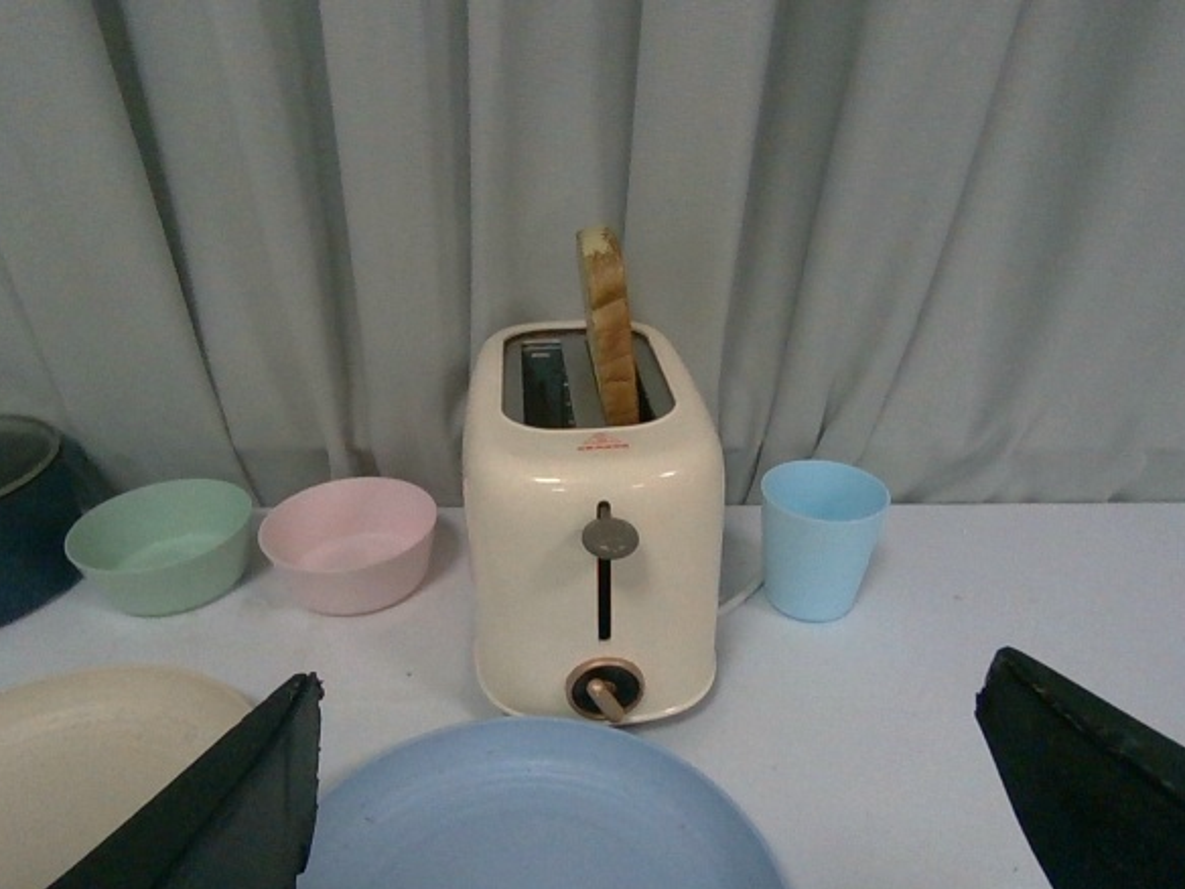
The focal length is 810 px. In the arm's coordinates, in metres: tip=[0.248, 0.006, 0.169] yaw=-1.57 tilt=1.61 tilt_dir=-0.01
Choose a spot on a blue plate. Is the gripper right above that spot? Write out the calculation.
Blue plate: pixel (542, 851)
Going straight down, the gripper lands: below the image
Gap right in the image ≈ -0.019 m
Gap up in the image ≈ 0.170 m
Image right, in the arm's axes = (cos(yaw), sin(yaw)) = (cos(-1.57), sin(-1.57)) = (0.001, -1.000)
Image up, in the arm's axes = (-sin(yaw), cos(yaw)) = (1.000, 0.001)
Move = gap right × image right + gap up × image up = -0.019 × (0.001, -1.000) + 0.170 × (1.000, 0.001) = (0.170, 0.019) m
Goal = tip + move = (0.248, 0.006) + (0.170, 0.019) = (0.418, 0.025) m
Distance to move = √(0.170² + 0.019²) = 0.171 m
Lined up (within 0.02 m)? 0.171 ≥ 0.02, so no
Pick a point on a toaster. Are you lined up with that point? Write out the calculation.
Toaster: pixel (595, 551)
Going straight down, the gripper lands: below the image
Gap right in the image ≈ 0.007 m
Gap up in the image ≈ 0.217 m
Image right, in the arm's axes = (cos(yaw), sin(yaw)) = (cos(-1.57), sin(-1.57)) = (0.001, -1.000)
Image up, in the arm's axes = (-sin(yaw), cos(yaw)) = (1.000, 0.001)
Move = gap right × image right + gap up × image up = 0.007 × (0.001, -1.000) + 0.217 × (1.000, 0.001) = (0.217, -0.007) m
Goal = tip + move = (0.248, 0.006) + (0.217, -0.007) = (0.465, -0.001) m
Distance to move = √(0.217² + (-0.007)²) = 0.217 m
Lined up (within 0.02 m)? 0.217 ≥ 0.02, so no
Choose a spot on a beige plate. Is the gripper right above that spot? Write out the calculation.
Beige plate: pixel (47, 782)
Going straight down, the gripper lands: below the image
Gap right in the image ≈ -0.269 m
Gap up in the image ≈ 0.211 m
Image right, in the arm's axes = (cos(yaw), sin(yaw)) = (cos(-1.57), sin(-1.57)) = (0.001, -1.000)
Image up, in the arm's axes = (-sin(yaw), cos(yaw)) = (1.000, 0.001)
Move = gap right × image right + gap up × image up = -0.269 × (0.001, -1.000) + 0.211 × (1.000, 0.001) = (0.211, 0.269) m
Goal = tip + move = (0.248, 0.006) + (0.211, 0.269) = (0.459, 0.275) m
Distance to move = √(0.211² + 0.269²) = 0.342 m
Lined up (within 0.02 m)? 0.342 ≥ 0.02, so no
